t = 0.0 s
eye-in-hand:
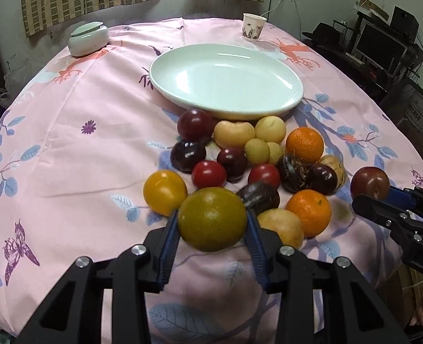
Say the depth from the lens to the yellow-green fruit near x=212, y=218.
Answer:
Its depth is about 9.9 cm.
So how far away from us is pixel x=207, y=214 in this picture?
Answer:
Somewhere near 9.9 cm.
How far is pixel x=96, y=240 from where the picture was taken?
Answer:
14.7 cm, roughly.
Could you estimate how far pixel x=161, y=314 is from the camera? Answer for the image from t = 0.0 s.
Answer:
Pixel x=161, y=314 sits about 10.8 cm away.
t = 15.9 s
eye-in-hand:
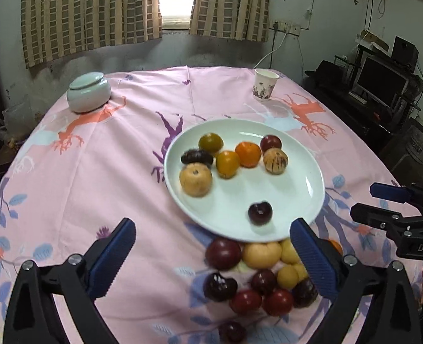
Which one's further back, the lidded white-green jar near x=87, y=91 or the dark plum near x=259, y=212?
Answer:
My answer is the lidded white-green jar.
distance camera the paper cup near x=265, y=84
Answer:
48.8 cm from the camera.
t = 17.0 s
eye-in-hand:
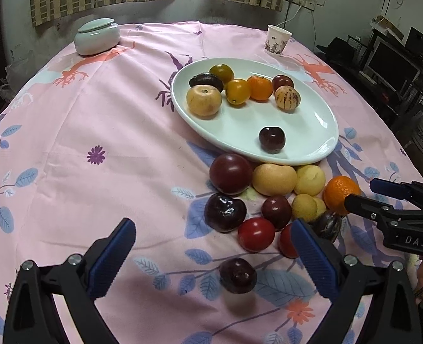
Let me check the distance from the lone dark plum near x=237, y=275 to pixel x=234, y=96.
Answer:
22.3 cm
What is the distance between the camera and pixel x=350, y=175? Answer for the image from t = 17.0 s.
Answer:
Somewhere near 23.3 cm.
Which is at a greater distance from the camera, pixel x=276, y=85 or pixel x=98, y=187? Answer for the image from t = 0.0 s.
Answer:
Pixel x=276, y=85 is the more distant one.
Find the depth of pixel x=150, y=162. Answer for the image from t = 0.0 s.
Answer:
It's roughly 20.4 cm from the lens.
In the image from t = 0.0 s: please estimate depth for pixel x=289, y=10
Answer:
Its depth is about 93.3 cm.
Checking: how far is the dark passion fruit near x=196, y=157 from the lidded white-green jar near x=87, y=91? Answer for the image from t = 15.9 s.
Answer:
My estimate is 37.8 cm.
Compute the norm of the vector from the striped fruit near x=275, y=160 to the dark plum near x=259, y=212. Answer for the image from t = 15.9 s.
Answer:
roughly 10.0 cm
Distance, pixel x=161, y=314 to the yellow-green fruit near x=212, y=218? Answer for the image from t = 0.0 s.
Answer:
8.7 cm
